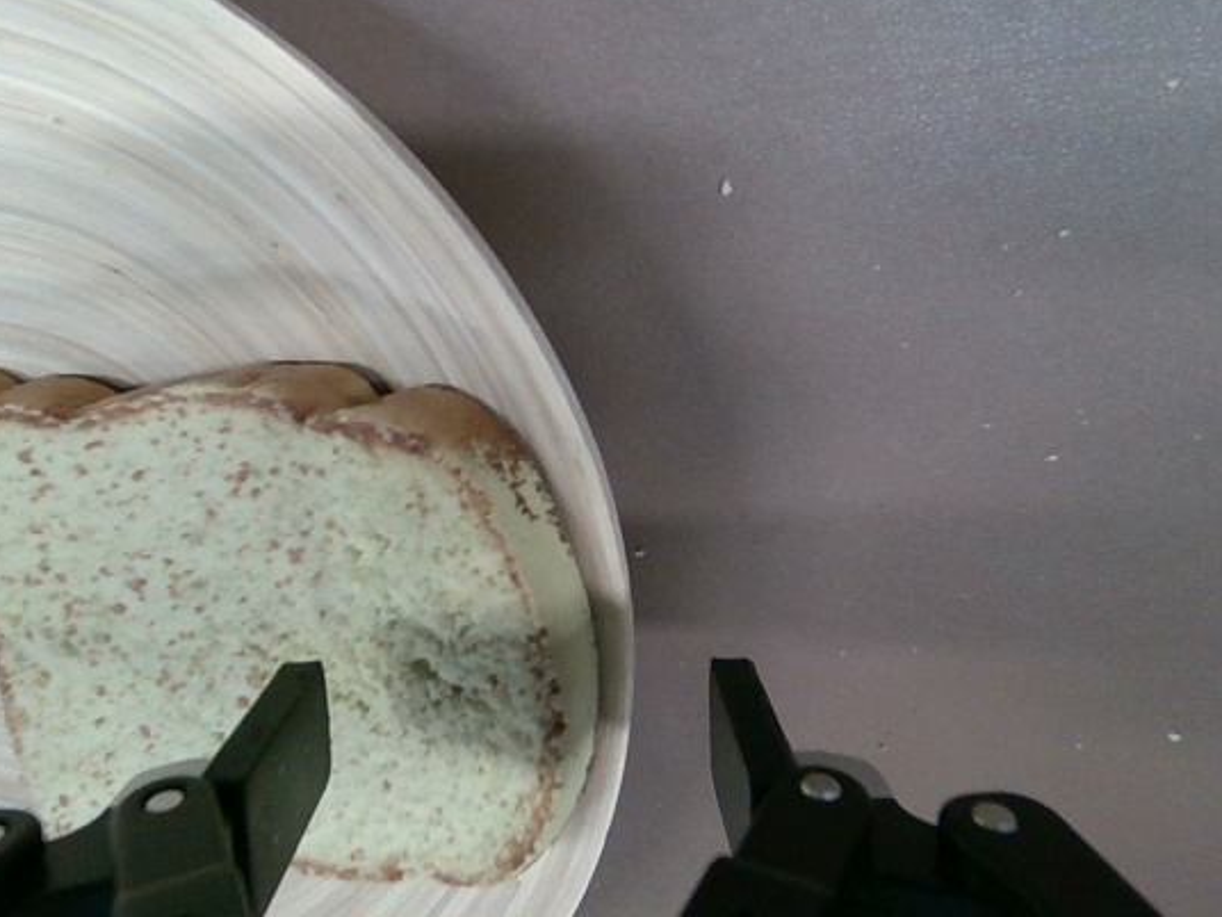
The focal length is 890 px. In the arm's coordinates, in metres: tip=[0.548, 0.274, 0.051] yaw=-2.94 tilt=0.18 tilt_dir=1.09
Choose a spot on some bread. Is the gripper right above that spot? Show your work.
Bread: pixel (229, 553)
Where the gripper would land: (517, 694)
Offset right in the image ~ -0.058 m
Offset up in the image ~ 0.023 m
Image right, in the arm's axes = (cos(yaw), sin(yaw)) = (cos(-2.94), sin(-2.94)) = (-0.980, -0.200)
Image up, in the arm's axes = (-sin(yaw), cos(yaw)) = (0.200, -0.980)
Move = offset right * image right + offset up * image up = -0.058 * (-0.980, -0.200) + 0.023 * (0.200, -0.980) = (0.061, -0.011) m
New position = tip + move = (0.548, 0.274) + (0.061, -0.011) = (0.609, 0.263) m
Distance to move = sqrt(0.061**2 + (-0.011)**2) = 0.062 m
Lined up (within 0.02 m)? 0.062 >= 0.02, so no
